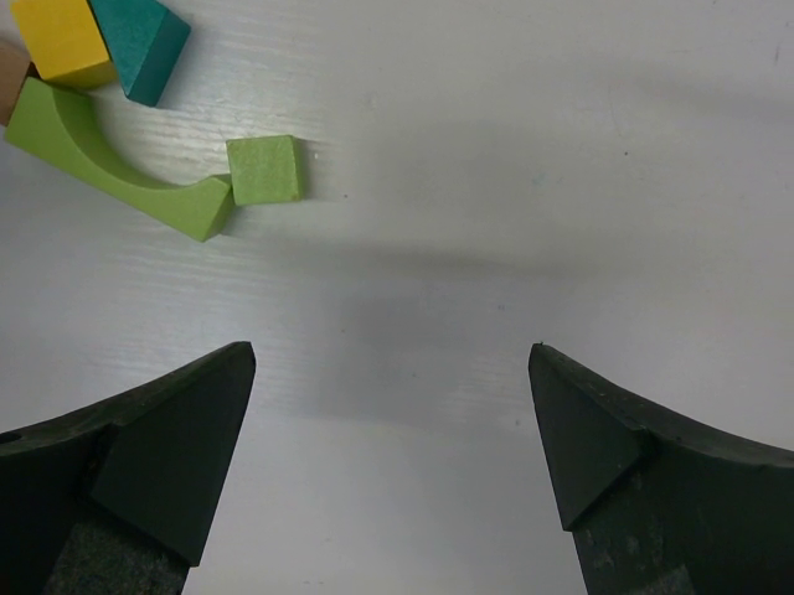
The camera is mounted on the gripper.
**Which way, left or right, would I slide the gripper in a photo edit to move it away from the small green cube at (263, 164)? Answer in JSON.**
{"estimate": "right"}

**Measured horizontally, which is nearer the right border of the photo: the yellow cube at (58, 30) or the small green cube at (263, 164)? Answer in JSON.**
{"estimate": "the small green cube"}

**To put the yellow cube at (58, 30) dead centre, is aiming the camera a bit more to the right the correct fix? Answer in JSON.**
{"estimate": "no"}

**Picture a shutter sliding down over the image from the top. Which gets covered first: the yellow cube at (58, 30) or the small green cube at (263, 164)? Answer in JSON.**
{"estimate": "the yellow cube"}

